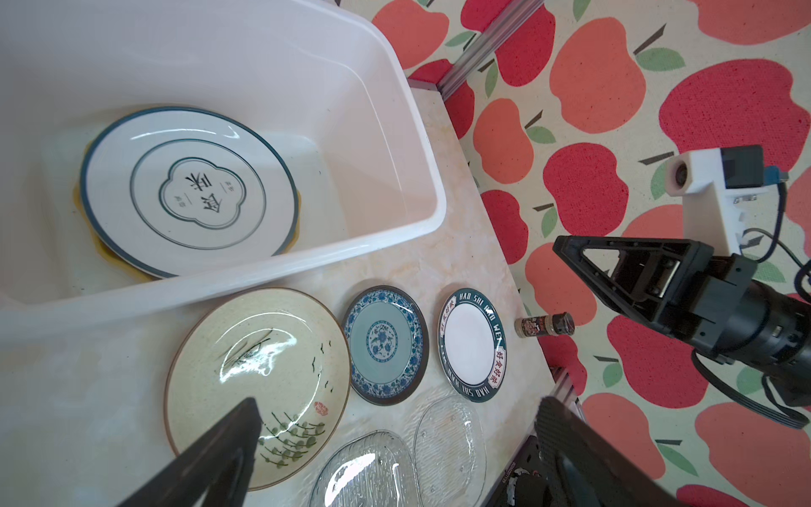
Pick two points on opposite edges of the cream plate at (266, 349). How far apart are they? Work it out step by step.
Actual span ≈ 17.4 cm
Edges: (180, 346), (338, 420)
Span in the image = √((338 − 180)² + (420 − 346)²) = 174 px
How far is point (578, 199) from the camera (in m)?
0.591
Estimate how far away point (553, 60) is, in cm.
57.1
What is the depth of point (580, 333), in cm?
65.2
